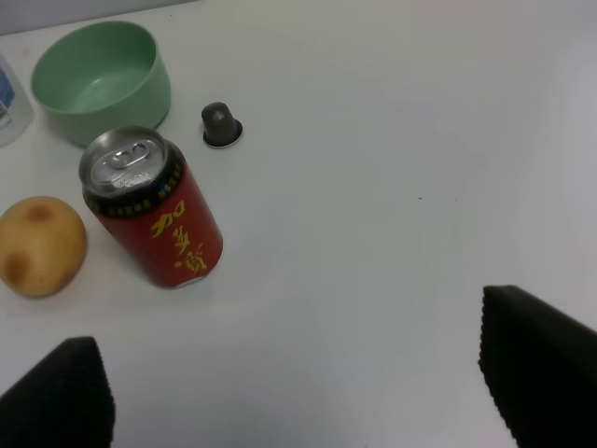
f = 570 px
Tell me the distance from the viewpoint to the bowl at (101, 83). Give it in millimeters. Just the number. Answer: 561
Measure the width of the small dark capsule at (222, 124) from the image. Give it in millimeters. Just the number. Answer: 33
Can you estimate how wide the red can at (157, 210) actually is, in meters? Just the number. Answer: 0.061
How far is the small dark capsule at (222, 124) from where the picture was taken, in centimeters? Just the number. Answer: 48.9
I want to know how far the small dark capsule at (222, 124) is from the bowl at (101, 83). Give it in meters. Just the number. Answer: 0.156
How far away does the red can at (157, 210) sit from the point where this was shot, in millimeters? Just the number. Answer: 345
